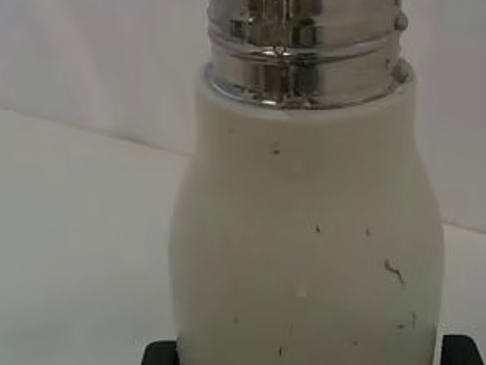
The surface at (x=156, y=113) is 4 cm above the table.
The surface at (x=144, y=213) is 0 cm above the table.
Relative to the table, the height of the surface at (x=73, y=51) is 8 cm.
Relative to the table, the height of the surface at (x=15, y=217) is 0 cm.
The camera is 26 cm above the table.
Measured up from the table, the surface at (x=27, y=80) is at 4 cm.
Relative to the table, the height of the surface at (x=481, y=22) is 14 cm.
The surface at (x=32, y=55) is 7 cm above the table.
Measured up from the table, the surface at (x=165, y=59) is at 9 cm.
